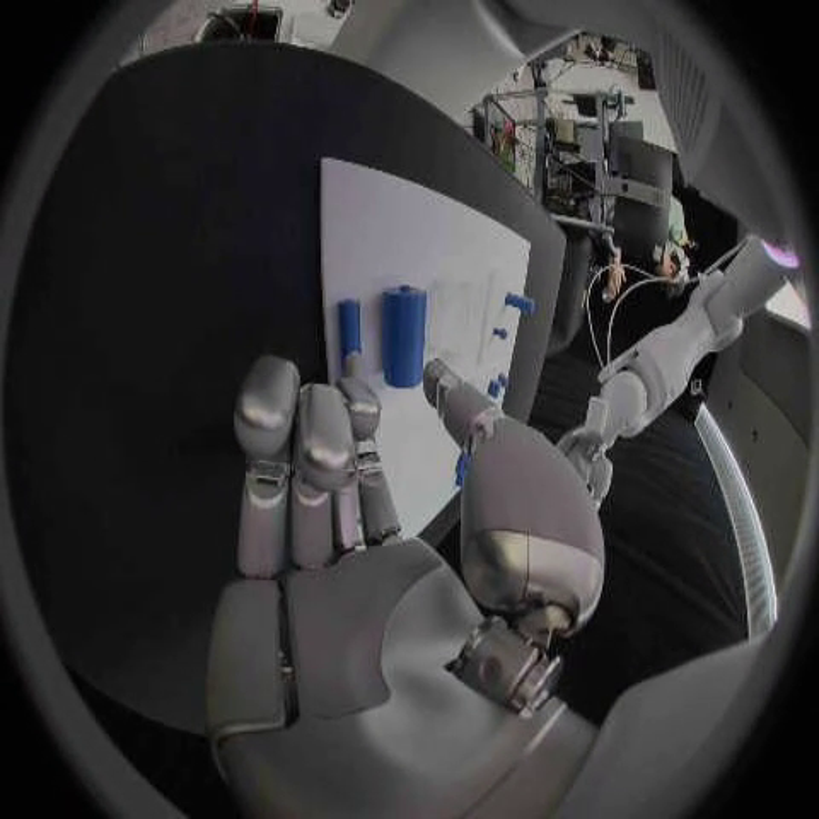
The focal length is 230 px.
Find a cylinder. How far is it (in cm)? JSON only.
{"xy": [401, 314], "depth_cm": 15.2}
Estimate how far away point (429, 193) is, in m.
0.16
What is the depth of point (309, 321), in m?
0.14
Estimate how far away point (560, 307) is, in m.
1.21
